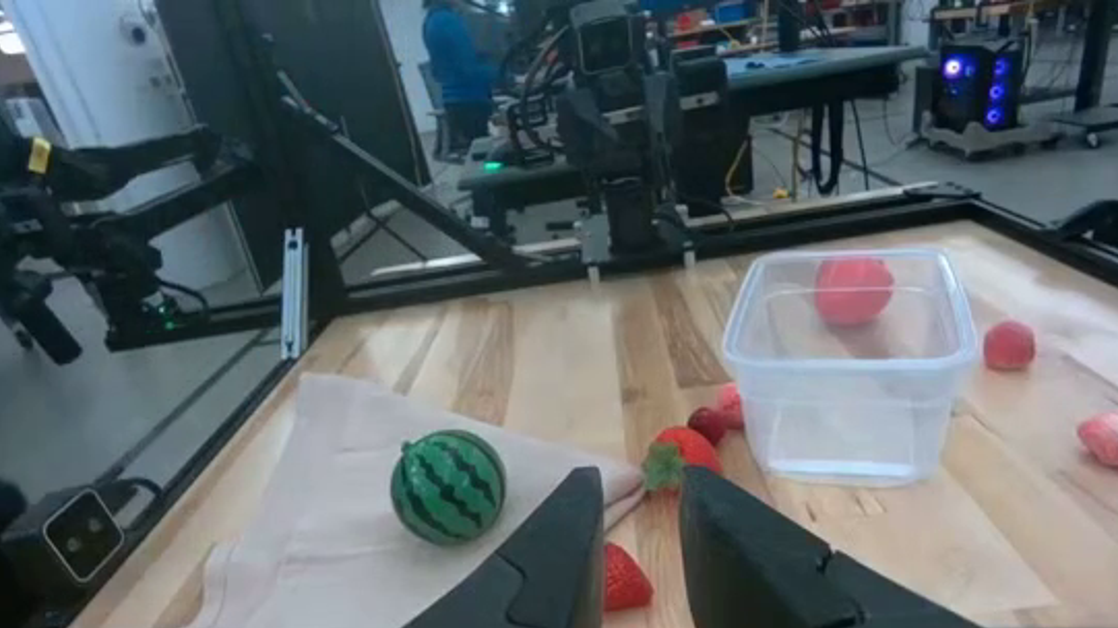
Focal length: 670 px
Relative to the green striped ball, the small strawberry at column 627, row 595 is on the right in the image.
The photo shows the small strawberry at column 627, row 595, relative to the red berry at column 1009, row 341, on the left.
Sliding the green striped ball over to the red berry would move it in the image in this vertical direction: up.
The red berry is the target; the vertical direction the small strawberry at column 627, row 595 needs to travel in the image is up.
